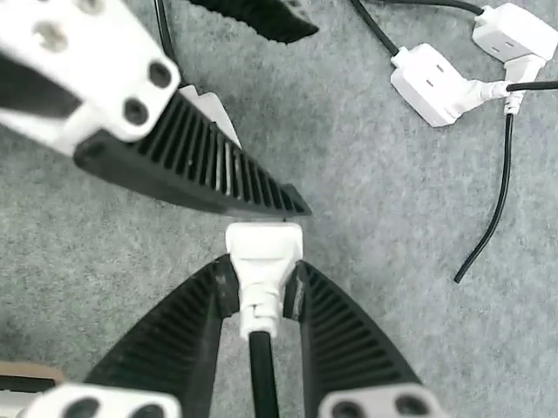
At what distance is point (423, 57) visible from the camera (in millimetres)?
272

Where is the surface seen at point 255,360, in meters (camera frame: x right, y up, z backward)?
(-0.005, -0.044, -0.111)

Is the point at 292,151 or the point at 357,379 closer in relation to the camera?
the point at 357,379

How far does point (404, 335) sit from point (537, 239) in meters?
0.158

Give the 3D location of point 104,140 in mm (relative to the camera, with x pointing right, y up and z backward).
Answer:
(-42, 16, -98)

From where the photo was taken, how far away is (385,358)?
8.9cm

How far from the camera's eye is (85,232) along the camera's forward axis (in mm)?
218

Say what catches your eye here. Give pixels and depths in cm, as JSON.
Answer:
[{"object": "white two-prong plug", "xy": [263, 244], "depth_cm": 12.7}]

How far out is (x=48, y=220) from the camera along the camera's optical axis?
20.9 cm

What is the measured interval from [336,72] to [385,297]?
163 mm

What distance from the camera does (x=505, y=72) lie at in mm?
314

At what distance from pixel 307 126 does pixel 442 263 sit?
0.510ft

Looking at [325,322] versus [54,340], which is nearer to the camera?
[325,322]

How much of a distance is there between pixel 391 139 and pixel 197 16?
0.156 metres

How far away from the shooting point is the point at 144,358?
8.6 cm

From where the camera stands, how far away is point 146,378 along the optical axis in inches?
3.20

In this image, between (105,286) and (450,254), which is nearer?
(105,286)

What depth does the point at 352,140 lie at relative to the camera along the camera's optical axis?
0.912 ft
